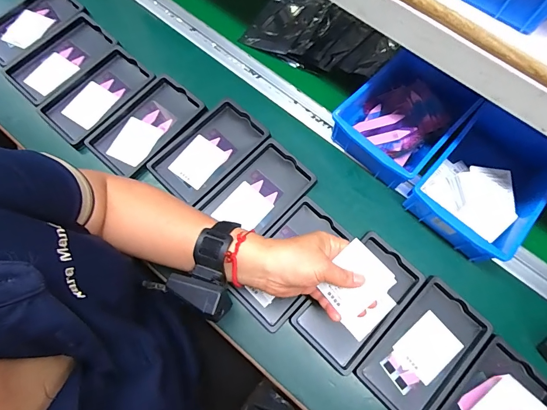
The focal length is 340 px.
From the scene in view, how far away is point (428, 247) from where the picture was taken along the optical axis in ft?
1.507

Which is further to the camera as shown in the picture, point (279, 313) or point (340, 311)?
point (279, 313)

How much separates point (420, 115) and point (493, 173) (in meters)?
0.123

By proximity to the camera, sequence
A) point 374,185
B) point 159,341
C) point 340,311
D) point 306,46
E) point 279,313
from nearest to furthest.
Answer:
point 159,341 < point 340,311 < point 279,313 < point 374,185 < point 306,46

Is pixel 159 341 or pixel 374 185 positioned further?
pixel 374 185

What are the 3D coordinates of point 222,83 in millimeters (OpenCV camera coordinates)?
(-81, -192, 544)

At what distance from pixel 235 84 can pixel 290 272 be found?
338mm

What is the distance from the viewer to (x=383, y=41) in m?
0.521

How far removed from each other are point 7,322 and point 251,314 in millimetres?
281

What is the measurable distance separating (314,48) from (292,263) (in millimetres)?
363

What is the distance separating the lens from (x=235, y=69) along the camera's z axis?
55.3cm

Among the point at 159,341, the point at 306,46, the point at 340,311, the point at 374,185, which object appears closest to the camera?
the point at 159,341

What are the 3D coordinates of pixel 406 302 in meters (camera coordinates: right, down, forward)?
(0.166, 0.123, 0.430)

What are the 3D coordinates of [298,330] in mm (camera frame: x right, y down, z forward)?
(31, 153, 418)

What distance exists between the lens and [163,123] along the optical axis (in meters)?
0.506

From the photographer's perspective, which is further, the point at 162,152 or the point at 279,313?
the point at 162,152

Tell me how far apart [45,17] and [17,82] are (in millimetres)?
127

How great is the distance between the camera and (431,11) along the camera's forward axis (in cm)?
30.1

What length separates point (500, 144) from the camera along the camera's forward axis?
479 mm

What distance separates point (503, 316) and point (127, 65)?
63.7 centimetres

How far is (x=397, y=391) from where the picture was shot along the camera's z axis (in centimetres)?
40.6

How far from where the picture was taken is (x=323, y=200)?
481mm

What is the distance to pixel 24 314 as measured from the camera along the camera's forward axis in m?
0.199
